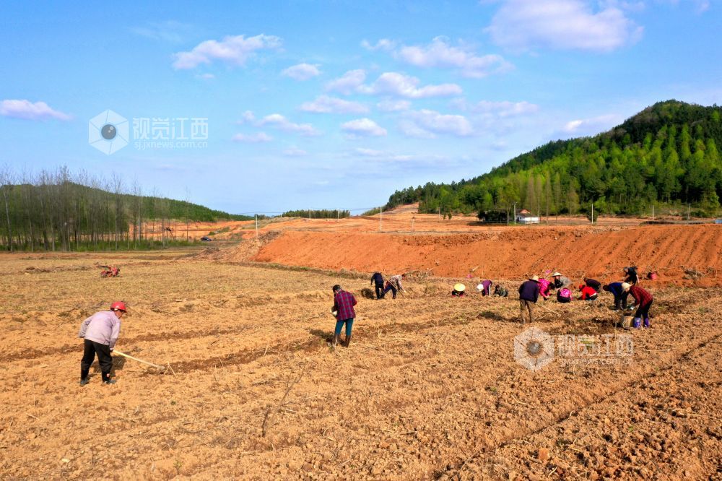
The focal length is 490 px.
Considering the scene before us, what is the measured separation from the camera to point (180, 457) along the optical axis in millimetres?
5445

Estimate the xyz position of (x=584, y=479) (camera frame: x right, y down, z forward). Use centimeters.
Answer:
(219, 235, 482)

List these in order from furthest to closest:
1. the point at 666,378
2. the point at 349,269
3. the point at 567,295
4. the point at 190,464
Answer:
the point at 349,269, the point at 567,295, the point at 666,378, the point at 190,464

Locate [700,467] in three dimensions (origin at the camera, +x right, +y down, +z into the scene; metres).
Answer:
(3.43, 2.30, 4.97)

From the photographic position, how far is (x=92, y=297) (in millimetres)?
17766

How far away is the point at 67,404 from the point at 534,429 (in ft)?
21.4

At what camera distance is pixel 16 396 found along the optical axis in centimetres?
754

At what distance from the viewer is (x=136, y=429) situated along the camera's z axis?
6301 millimetres

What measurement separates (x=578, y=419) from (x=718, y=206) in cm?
5941

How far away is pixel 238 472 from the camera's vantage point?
5.13 meters

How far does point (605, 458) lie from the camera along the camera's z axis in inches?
204

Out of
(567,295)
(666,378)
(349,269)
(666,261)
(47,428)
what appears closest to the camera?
(47,428)

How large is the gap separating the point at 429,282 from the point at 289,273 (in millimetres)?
10067

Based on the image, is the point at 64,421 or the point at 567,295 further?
the point at 567,295

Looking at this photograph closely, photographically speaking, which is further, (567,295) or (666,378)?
(567,295)

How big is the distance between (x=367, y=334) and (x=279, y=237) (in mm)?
29411

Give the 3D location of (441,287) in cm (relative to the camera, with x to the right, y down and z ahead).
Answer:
(314, 182, 1920)

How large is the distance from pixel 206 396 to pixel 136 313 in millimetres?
7529

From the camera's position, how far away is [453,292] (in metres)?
17.5

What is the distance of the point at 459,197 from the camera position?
77750 millimetres

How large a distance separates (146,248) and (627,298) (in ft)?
163

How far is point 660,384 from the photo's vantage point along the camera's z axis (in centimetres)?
739

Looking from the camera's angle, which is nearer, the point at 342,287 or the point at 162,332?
the point at 162,332
